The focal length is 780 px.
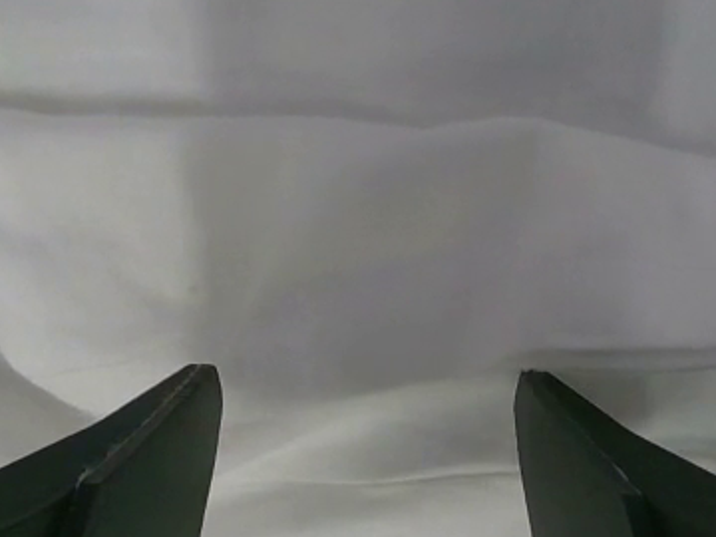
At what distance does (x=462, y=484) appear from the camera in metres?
0.16

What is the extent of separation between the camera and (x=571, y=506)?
0.345 feet

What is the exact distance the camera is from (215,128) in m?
0.15

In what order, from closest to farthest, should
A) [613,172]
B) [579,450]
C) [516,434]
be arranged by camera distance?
[579,450] → [613,172] → [516,434]

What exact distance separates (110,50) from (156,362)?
6.5cm

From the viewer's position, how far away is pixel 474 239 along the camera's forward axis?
5.49 inches

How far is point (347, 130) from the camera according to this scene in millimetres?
141

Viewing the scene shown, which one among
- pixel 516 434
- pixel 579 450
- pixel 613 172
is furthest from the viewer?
pixel 516 434

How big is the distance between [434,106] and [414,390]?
54mm

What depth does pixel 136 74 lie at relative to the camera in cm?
15.2

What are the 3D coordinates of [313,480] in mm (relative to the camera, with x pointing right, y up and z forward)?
(-10, -47, 171)

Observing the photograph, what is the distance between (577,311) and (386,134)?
0.05 meters

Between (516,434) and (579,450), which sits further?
(516,434)

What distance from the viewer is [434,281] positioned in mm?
144

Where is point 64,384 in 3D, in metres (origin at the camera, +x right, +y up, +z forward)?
(-0.068, -0.027, 0.180)

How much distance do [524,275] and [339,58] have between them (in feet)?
0.17

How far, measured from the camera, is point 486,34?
5.08 inches

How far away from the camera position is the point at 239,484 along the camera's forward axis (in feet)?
0.58

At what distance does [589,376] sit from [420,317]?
0.107 ft

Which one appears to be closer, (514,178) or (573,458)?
(573,458)

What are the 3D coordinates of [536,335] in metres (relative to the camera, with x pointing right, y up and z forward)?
(0.032, -0.012, 0.139)

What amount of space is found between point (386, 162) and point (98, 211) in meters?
0.06

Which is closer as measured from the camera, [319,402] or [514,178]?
[514,178]
